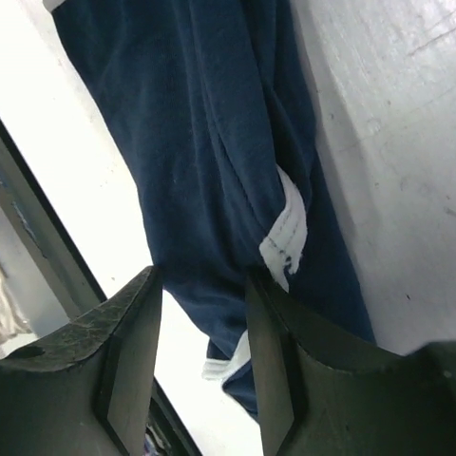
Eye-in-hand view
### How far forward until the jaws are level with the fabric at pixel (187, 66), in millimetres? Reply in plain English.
25 mm in the pointing direction.

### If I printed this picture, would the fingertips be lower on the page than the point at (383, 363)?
No.

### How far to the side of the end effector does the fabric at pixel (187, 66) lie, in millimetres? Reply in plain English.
Should be 3 mm to the left.

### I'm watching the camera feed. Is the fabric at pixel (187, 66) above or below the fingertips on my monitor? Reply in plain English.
The fabric at pixel (187, 66) appears above the fingertips in the frame.

